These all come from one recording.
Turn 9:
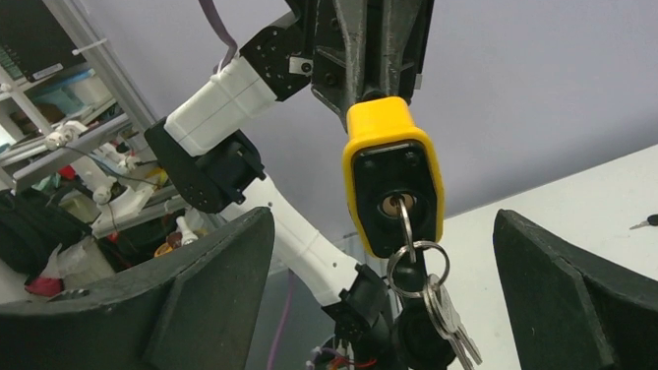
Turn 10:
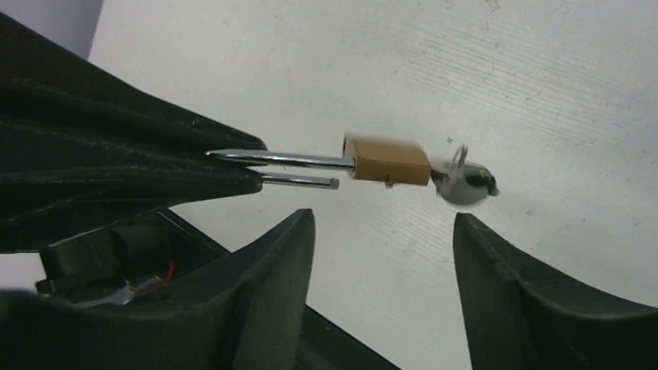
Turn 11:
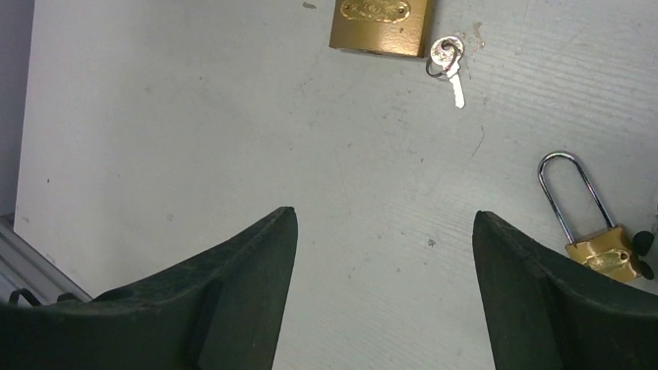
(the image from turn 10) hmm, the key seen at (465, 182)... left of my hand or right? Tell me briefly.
Right, that's it.
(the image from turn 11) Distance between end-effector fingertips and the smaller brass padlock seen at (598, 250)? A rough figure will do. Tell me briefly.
128 mm from the fingertips.
